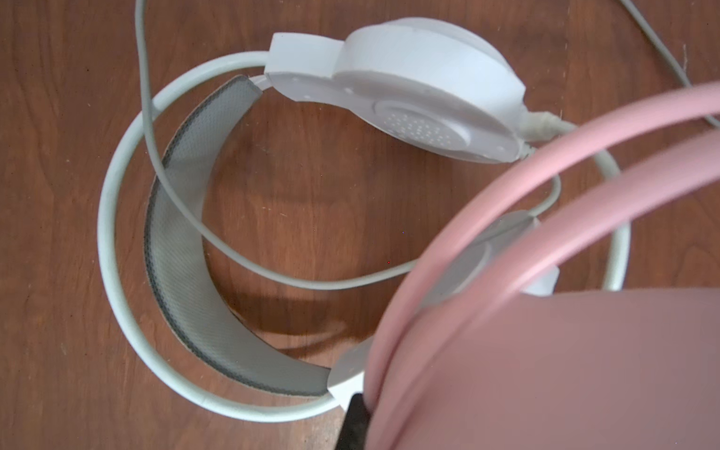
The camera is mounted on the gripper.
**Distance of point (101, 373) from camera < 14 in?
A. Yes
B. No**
A

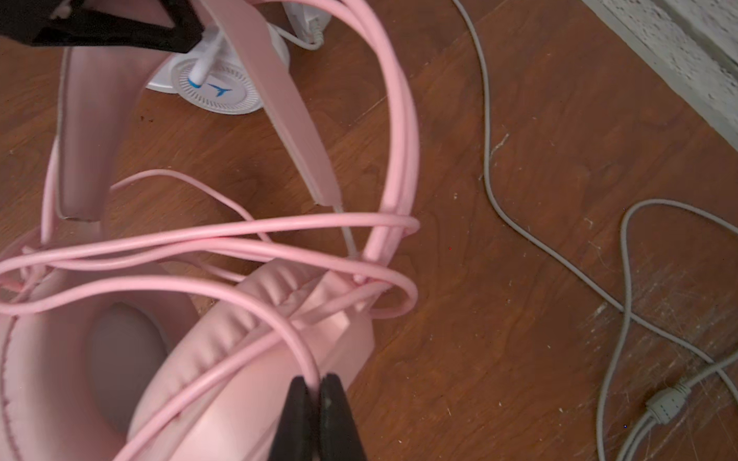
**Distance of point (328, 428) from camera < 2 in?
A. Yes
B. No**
B

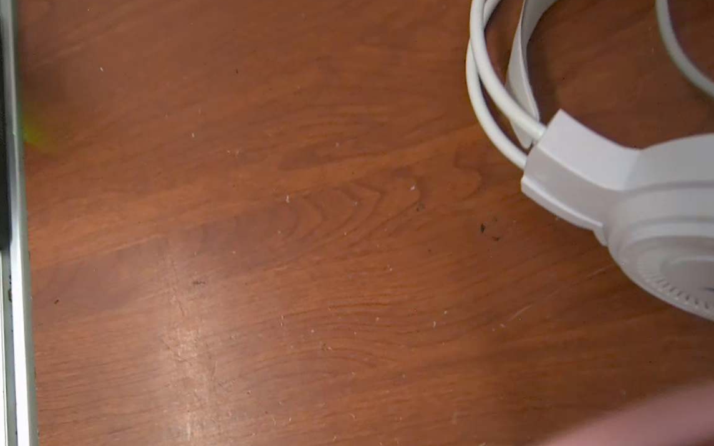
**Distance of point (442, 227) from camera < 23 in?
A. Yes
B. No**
A

